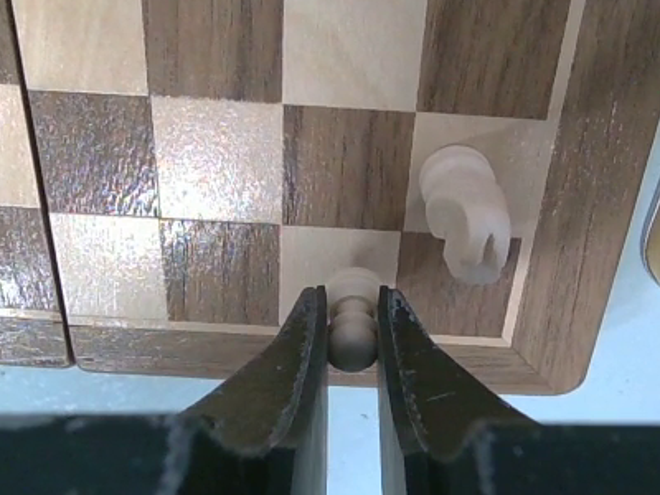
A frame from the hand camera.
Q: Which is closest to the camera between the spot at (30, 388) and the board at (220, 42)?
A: The board at (220, 42).
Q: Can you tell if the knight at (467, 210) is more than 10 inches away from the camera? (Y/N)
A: N.
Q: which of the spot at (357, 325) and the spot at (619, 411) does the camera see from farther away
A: The spot at (619, 411).
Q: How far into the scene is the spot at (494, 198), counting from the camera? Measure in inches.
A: 4.9 inches.
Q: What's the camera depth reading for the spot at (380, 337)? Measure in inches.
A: 4.6 inches.
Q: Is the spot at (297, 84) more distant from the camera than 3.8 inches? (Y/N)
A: Y.
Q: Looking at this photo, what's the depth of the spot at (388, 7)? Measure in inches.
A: 5.2 inches.
